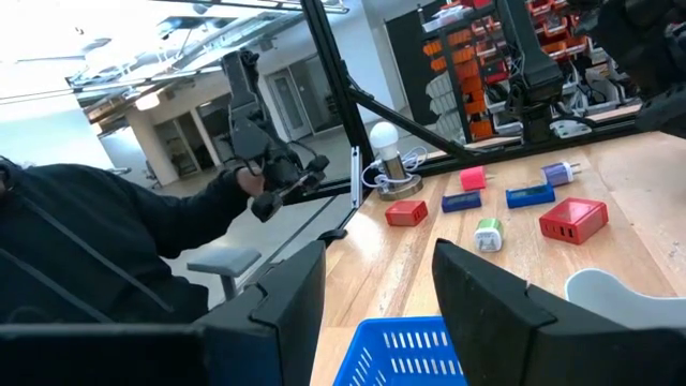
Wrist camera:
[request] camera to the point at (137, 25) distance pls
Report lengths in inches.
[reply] About 158.7 inches
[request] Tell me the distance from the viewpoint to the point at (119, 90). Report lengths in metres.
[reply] About 4.312 metres
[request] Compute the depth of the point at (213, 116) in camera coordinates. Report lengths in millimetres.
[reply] About 4610 millimetres
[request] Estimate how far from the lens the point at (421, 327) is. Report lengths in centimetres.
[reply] About 27.4 centimetres
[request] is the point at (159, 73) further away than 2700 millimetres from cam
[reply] Yes
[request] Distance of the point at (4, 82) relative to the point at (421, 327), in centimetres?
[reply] About 511.8 centimetres
